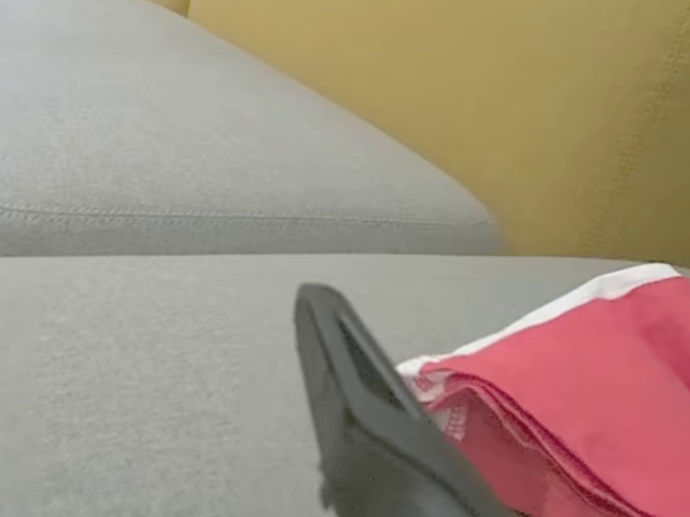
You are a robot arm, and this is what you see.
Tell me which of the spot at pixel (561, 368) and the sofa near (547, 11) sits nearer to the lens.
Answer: The spot at pixel (561, 368).
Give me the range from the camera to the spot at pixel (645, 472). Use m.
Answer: 0.252 m.
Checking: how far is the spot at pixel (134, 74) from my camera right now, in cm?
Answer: 79.9 cm.
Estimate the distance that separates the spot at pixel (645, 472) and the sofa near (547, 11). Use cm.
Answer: 65.2 cm.
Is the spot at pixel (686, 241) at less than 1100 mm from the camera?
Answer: Yes.
